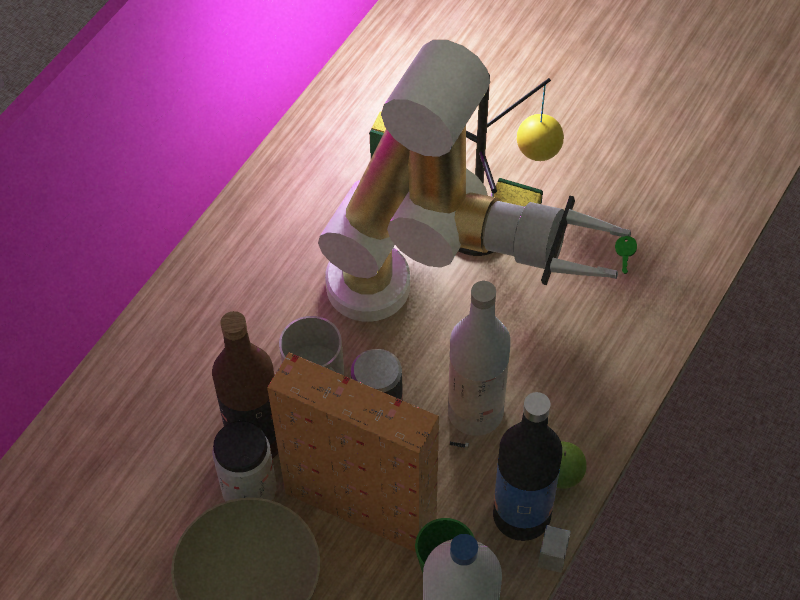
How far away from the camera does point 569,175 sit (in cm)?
228.8

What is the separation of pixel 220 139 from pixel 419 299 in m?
0.367

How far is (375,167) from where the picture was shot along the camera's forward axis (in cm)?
188.5

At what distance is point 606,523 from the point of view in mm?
2703

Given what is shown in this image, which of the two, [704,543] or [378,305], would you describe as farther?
[704,543]

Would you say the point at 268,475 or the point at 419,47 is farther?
the point at 419,47

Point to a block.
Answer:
(554,549)

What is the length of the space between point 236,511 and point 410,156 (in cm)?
50.8

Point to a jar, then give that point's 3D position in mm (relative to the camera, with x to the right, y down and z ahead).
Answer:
[244,462], at (-192, 201, 1891)

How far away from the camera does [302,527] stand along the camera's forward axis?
1.920 metres

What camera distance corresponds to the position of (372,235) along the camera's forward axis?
2003 millimetres

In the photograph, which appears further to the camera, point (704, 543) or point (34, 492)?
point (704, 543)

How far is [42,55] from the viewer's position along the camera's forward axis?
10.822 feet

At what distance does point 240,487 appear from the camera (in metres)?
1.928

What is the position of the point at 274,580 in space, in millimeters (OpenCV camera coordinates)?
(-159, 356, 1946)

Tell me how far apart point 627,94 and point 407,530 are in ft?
2.722

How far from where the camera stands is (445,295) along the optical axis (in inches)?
85.70

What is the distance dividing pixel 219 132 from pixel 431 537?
2.203 feet

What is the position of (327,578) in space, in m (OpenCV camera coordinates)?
(-0.092, 0.355, 1.951)
